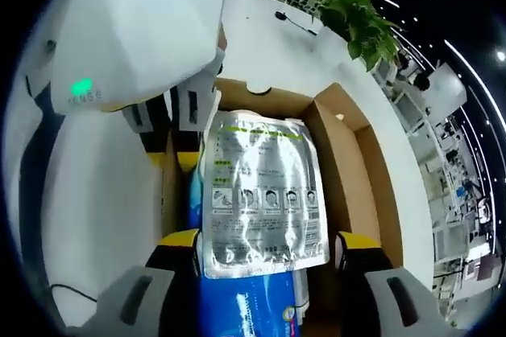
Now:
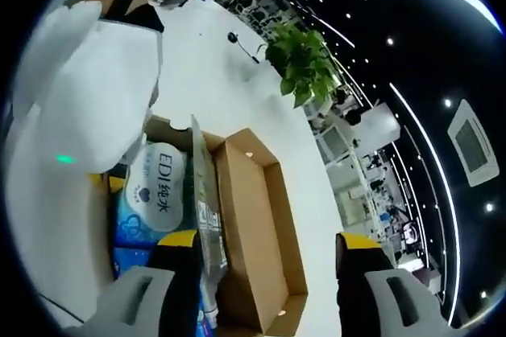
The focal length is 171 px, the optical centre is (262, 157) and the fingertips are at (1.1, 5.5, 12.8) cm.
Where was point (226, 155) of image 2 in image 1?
[319, 115]
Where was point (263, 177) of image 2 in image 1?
[357, 142]
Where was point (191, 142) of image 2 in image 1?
[275, 108]
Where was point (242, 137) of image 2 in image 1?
[331, 94]
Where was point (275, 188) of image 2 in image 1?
[370, 154]
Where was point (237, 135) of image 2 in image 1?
[325, 93]
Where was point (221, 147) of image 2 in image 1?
[311, 107]
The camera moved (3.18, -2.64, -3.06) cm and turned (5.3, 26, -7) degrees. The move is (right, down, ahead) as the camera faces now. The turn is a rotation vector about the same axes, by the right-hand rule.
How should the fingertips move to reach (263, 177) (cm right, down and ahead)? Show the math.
Match in image 1: (357, 142)
Lens distortion: noticeable, but triangulation still works here
Without the rotation = (357, 142) rotated by (-5.3, -26, 7) degrees = (271, 165)
Shift in y = 165 - 177 = -12 px
Pixels from centre = 165 - 157 = 8 px
Depth = (focal length * move down - pixels from centre * move ahead) / shift = (171 * (-2.64) - 8 * (-3.06)) / (-12) = (-451.44 - (-24.48)) / (-12) = -426.96 / (-12) = 35.6 cm
Right of the camera = (x - centre x) * depth / focal length = (263 - 262) * 35.6 / 171 = 0.2 cm
Down from the camera = (y - centre y) * depth / focal length = (177 - 157) * 35.6 / 171 = 4.2 cm
Offset = (right, down, depth) - fingertips = (0.2, 4.2, 35.6) - (1.1, 5.5, 12.8) = (-0.9, -1.3, 22.8) cm
Between the fingers? no
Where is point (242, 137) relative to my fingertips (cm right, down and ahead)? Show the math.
Match in image 1: (331, 94)
Lens distortion: too large to triangulate
Depth by eye: about 26.1 cm
Right of the camera: about -3.0 cm
Down from the camera: about -3.2 cm
Offset = (right, down, depth) - fingertips = (-3.0, -3.2, 26.1) - (1.1, 5.5, 12.8) = (-4.1, -8.7, 13.3) cm
Between the fingers? no
